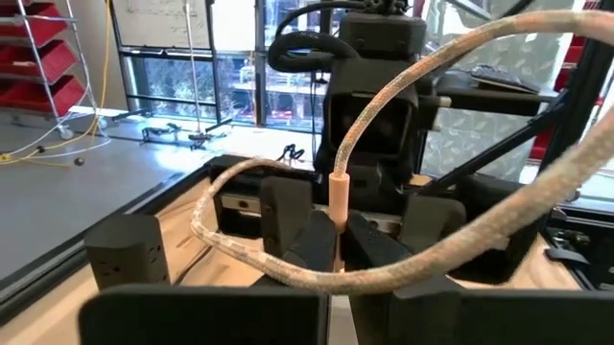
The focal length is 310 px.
the surface at (127, 82) range from camera: 3.66 m
the surface at (197, 158) distance to camera: 3.12 m
distance camera to the surface at (192, 132): 3.50 m
closer to camera (the surface at (516, 57) vs the surface at (1, 161)): the surface at (516, 57)
